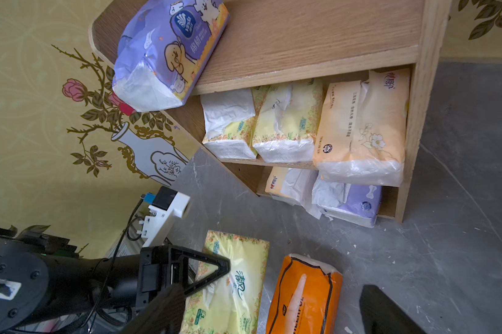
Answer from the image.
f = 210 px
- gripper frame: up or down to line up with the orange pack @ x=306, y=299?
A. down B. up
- A.
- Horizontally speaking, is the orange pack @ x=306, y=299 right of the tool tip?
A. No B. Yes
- B.
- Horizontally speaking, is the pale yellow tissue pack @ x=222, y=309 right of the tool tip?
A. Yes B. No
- B.
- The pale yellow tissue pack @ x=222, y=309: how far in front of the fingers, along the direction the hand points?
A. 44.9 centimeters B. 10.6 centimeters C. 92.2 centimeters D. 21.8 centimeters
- B.
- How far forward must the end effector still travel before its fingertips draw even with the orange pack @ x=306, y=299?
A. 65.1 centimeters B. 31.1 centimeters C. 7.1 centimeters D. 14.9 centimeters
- D.
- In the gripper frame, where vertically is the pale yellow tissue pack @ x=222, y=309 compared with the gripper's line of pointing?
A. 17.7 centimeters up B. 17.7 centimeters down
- B.
